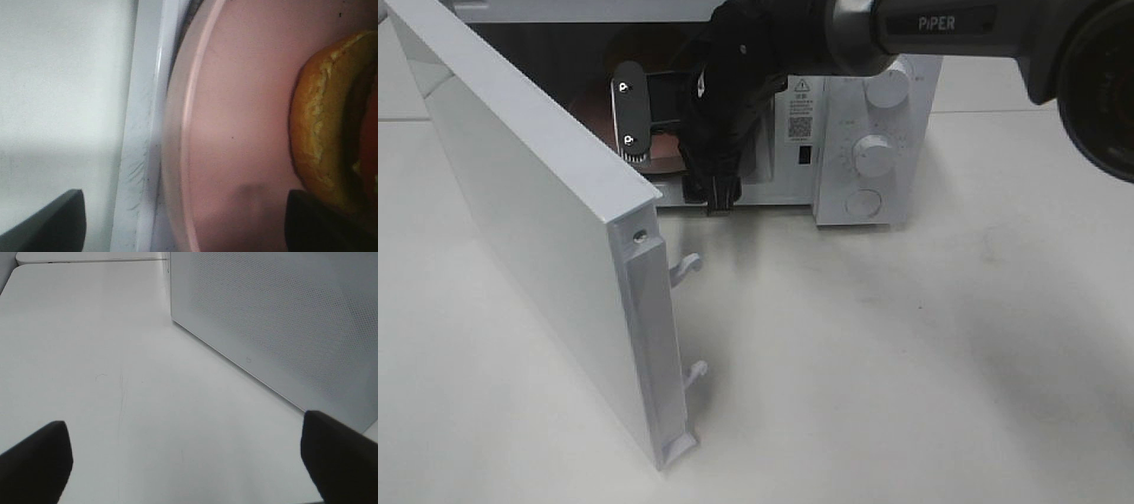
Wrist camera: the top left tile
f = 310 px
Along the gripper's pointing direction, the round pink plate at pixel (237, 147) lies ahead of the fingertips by 49mm.
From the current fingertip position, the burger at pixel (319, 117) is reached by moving 74mm to the right, 17mm up and 63mm forward.
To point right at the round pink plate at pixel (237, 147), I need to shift 27mm to the right and 5mm up.
